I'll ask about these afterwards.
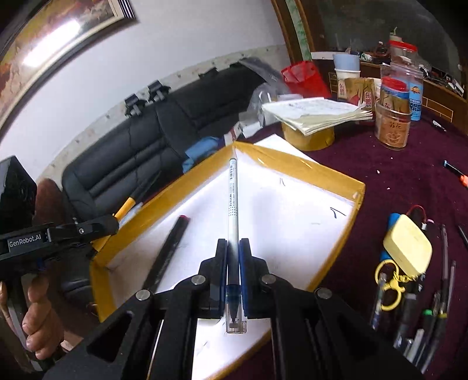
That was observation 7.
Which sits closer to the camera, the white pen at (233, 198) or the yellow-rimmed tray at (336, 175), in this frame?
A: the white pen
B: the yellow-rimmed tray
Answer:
A
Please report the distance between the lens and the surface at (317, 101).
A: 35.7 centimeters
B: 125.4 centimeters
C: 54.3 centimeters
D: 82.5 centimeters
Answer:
A
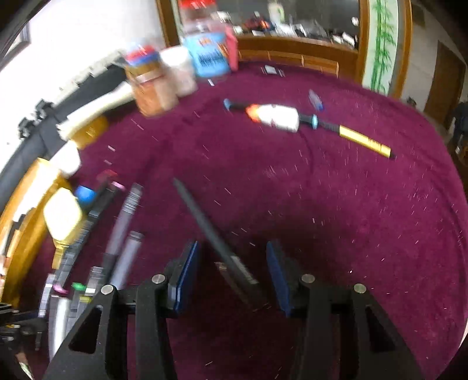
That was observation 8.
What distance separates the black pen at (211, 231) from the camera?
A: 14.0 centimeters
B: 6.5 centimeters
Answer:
A
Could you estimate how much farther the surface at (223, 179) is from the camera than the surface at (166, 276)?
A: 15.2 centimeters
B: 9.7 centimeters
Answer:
B
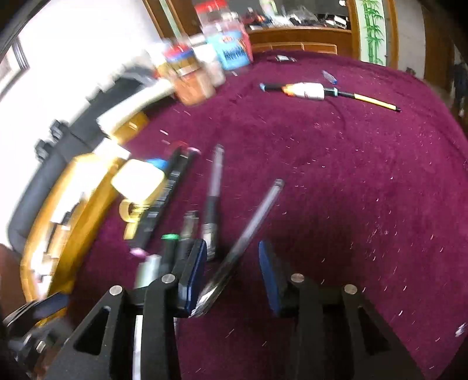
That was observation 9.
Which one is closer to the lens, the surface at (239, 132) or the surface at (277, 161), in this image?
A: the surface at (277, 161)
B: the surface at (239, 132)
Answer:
A
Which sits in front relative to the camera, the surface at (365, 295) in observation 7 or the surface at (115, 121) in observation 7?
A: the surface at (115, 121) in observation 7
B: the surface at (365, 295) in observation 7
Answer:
B
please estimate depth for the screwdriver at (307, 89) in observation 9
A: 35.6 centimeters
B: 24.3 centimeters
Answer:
B
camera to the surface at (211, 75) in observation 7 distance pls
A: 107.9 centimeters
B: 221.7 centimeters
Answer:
A
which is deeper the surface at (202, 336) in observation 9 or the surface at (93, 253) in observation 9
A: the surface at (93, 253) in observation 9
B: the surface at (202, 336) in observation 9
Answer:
A
